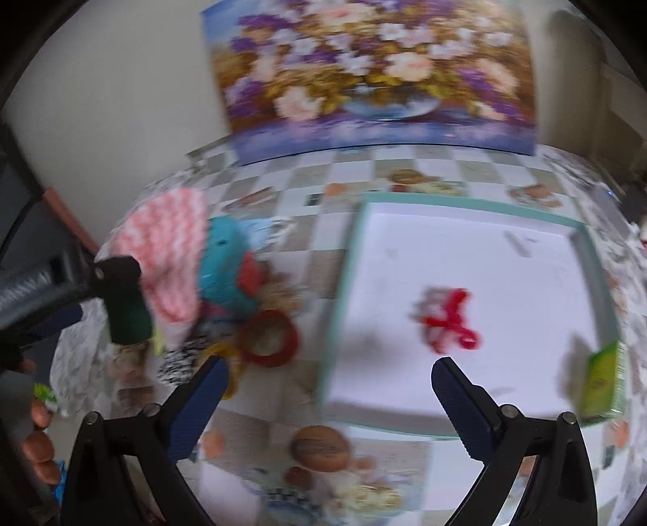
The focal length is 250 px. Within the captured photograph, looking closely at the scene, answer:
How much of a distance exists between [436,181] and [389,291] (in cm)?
18.6

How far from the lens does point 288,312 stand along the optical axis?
0.241 m

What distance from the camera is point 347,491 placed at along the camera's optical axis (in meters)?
0.142

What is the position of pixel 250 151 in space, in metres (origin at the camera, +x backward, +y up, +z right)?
(-0.425, 0.265, -0.153)

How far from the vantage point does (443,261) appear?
22.8cm

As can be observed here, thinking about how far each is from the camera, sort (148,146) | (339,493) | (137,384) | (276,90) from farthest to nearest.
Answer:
(148,146), (276,90), (137,384), (339,493)

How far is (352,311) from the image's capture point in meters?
0.222

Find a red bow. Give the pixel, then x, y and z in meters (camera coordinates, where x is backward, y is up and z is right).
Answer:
[453, 320], at (-0.173, -0.027, 0.096)

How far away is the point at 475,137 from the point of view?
0.315 metres

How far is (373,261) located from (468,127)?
0.316 m

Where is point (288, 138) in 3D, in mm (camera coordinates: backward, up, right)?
(-397, 270, -73)

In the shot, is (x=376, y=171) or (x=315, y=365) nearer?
(x=315, y=365)

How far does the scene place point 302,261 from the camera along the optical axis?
272 mm

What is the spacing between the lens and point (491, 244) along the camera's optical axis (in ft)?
0.732

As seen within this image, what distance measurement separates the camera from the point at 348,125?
36.1cm

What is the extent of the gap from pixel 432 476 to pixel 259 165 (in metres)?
0.525

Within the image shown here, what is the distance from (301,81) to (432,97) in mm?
220

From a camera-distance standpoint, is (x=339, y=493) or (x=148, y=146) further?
(x=148, y=146)
